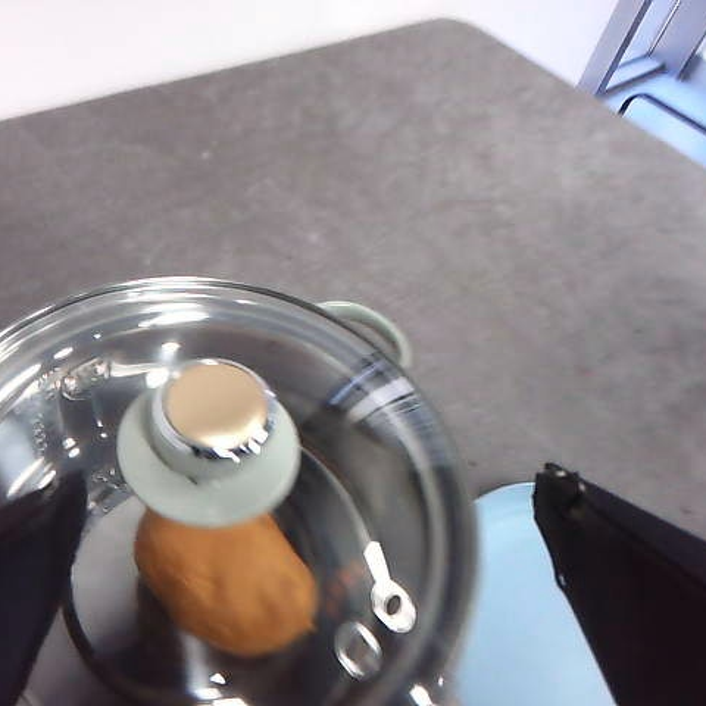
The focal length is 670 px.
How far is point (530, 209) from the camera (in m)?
0.71
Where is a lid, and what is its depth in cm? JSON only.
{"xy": [369, 550], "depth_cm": 33.8}
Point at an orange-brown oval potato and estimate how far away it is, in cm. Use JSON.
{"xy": [233, 584], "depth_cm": 29.6}
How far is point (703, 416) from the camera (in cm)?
56.1
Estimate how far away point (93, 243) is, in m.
0.56
